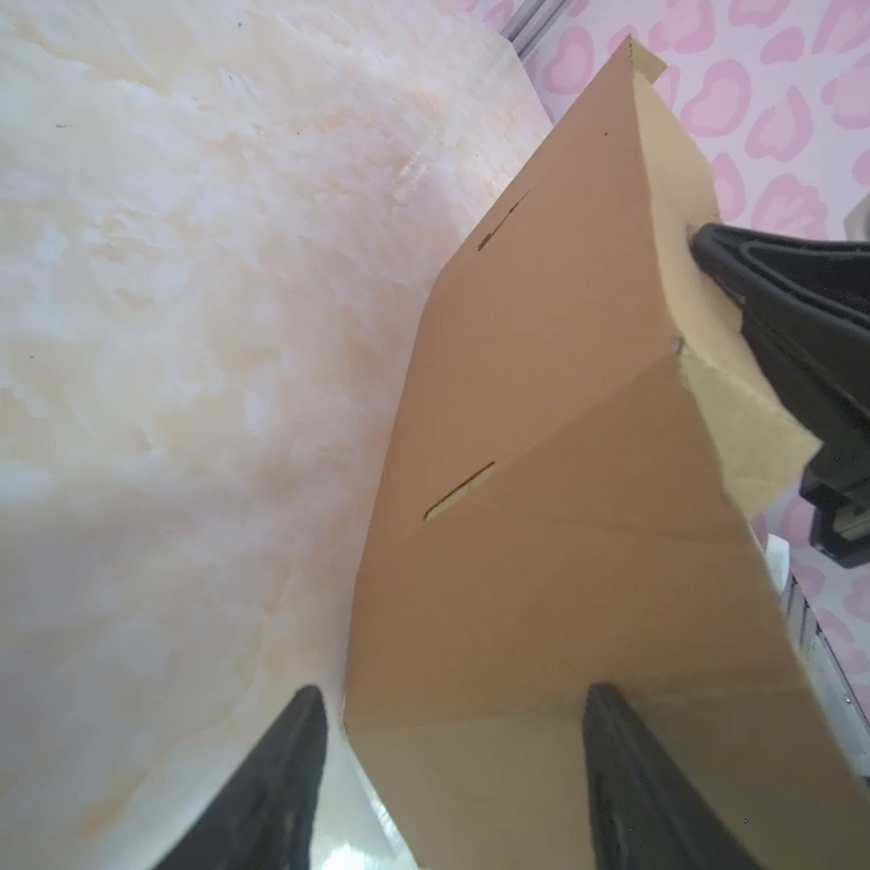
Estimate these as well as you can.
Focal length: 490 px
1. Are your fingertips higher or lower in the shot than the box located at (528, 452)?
The fingertips are lower in the shot.
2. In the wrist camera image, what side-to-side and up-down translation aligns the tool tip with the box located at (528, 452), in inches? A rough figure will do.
Go 1 inch right and 1 inch up.
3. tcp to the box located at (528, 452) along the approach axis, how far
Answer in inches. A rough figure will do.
Something like 2 inches.
